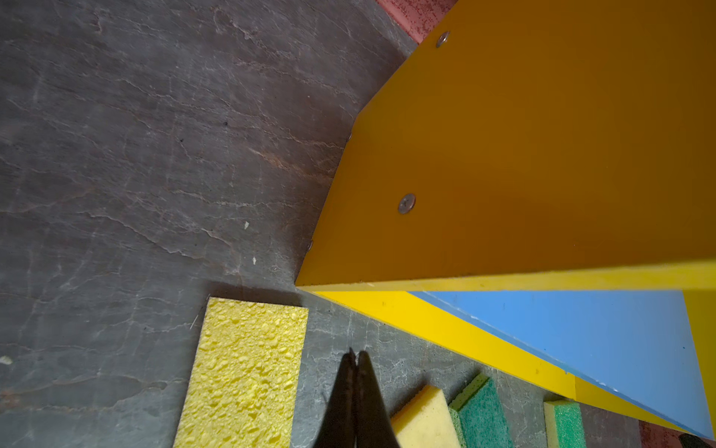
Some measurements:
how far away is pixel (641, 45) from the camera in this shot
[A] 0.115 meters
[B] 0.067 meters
[B] 0.067 meters
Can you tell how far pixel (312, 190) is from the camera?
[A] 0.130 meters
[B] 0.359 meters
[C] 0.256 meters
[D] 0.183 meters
[C] 0.256 meters
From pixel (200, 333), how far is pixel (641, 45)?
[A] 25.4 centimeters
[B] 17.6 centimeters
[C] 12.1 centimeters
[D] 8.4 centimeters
[A] 25.4 centimeters
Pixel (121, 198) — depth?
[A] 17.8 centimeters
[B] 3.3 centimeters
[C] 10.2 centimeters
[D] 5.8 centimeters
[A] 17.8 centimeters
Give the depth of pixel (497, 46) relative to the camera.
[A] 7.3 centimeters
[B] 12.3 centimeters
[B] 12.3 centimeters
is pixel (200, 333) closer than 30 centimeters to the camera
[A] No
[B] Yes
[B] Yes
